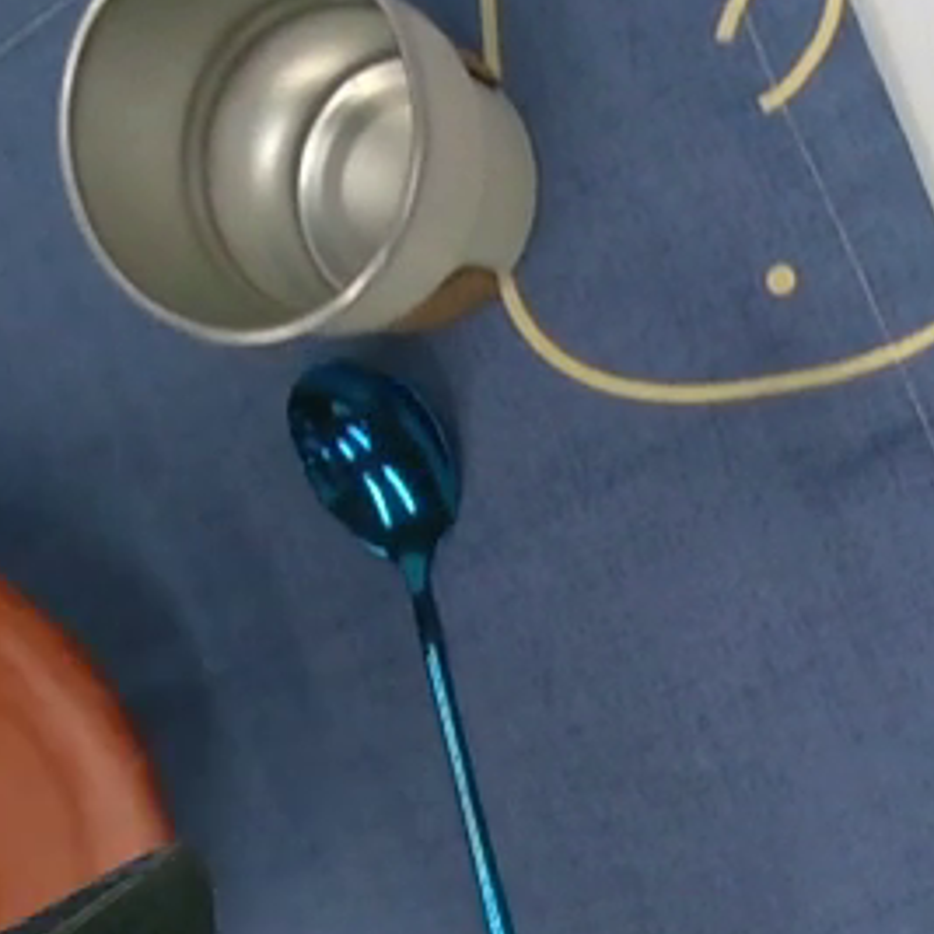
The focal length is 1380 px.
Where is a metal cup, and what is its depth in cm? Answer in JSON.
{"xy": [292, 166], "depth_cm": 33.1}
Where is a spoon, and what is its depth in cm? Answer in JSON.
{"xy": [369, 439], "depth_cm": 32.1}
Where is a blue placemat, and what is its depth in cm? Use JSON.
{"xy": [781, 662], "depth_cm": 32.8}
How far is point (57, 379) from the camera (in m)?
0.367
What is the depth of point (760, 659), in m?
0.329
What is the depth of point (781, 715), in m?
0.331
